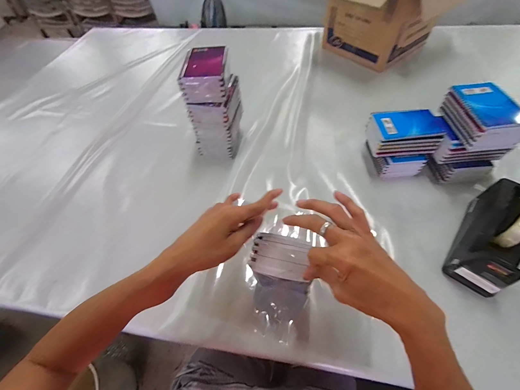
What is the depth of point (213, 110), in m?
0.523
